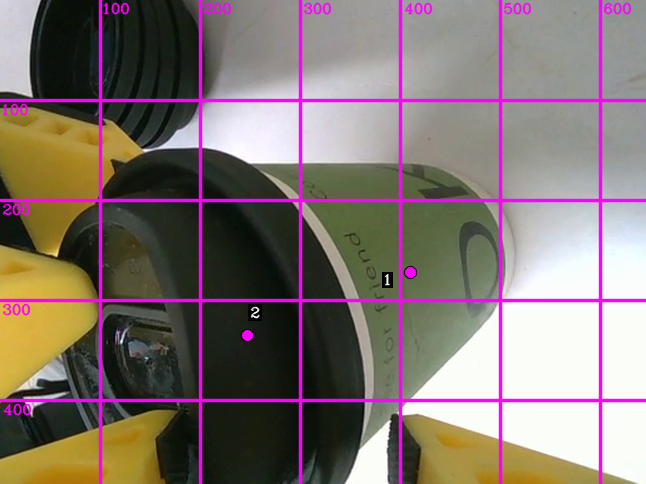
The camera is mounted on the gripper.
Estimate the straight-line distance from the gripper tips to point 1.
4.3 cm

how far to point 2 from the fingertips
2.5 cm

